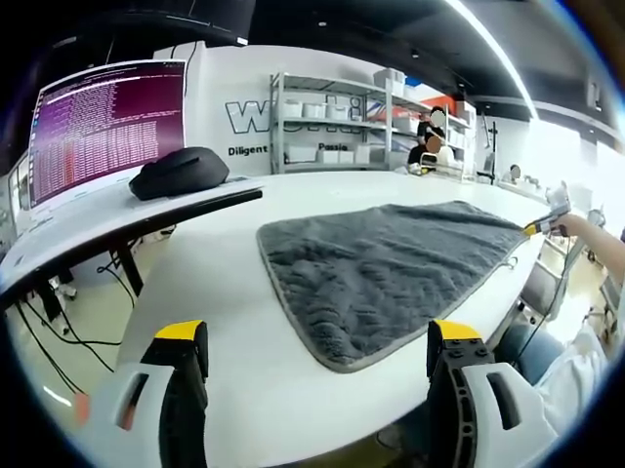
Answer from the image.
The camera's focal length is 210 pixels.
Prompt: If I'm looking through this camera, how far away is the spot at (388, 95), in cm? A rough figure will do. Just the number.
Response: 232

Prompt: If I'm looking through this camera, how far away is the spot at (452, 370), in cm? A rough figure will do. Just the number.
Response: 5

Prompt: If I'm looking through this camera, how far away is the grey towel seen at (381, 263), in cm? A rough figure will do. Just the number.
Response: 27

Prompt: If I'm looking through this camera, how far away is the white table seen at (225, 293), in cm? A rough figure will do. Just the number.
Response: 22

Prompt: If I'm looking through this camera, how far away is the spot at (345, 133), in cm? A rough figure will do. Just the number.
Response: 298

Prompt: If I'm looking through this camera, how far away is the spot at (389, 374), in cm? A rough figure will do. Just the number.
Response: 13

